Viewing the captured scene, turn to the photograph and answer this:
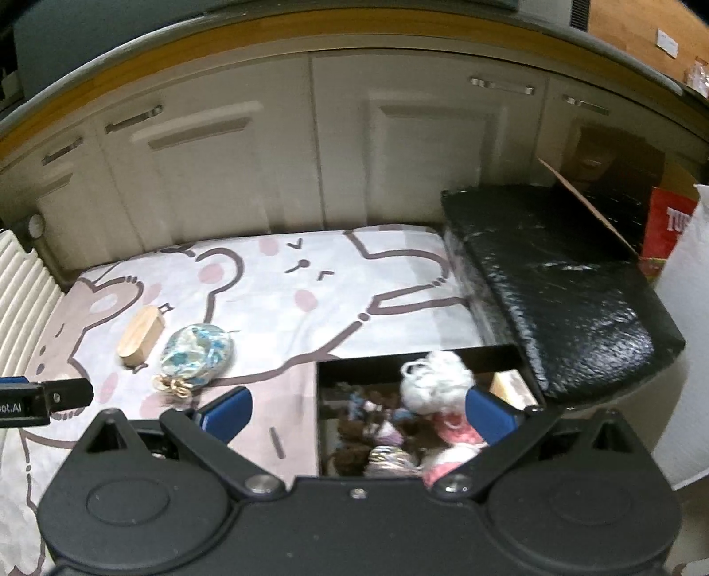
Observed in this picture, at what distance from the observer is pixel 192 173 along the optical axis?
1.404 ft

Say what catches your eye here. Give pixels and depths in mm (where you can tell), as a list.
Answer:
- pouch (197,352): 341 mm
- red carton (669,231)
- black box (330,377): 291 mm
- black padded bin (559,284): 328 mm

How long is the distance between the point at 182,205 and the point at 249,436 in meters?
0.386

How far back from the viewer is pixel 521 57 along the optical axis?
317mm

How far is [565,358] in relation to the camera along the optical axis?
0.273 m

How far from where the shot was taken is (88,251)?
1.601 feet

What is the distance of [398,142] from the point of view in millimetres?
433

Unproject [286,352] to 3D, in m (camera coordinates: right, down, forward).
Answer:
(-0.085, 0.053, 0.370)

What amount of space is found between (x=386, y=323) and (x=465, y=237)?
153 mm

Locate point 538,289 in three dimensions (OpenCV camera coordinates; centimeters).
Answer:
(19.6, -1.9, 32.7)

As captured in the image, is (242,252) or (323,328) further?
(242,252)

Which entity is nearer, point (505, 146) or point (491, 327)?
point (491, 327)

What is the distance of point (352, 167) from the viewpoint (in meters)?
0.460

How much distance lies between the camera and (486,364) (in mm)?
314

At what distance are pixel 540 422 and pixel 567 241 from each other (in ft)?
1.287

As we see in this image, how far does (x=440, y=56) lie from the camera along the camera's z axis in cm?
33.3

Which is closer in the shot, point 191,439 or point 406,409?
point 191,439

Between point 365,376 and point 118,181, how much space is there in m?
0.497
